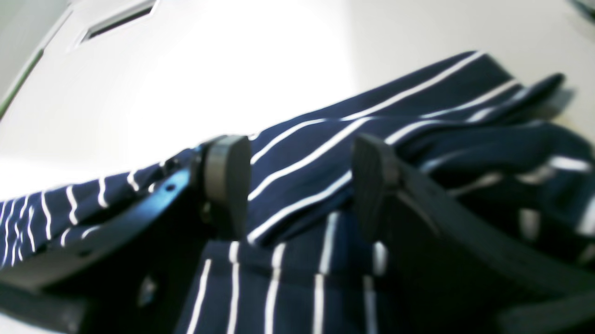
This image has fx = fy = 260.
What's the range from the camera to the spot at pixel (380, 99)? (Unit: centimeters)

Around 19.0 centimeters.

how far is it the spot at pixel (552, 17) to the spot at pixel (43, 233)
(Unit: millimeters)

They're about 467 millimeters apart.

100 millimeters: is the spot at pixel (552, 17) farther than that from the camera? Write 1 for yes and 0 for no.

1

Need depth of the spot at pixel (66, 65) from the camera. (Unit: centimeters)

Estimated at 46.2 centimeters.

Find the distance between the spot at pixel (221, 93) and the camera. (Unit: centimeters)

Its depth is about 25.8 centimeters.

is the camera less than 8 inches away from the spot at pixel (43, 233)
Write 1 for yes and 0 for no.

0

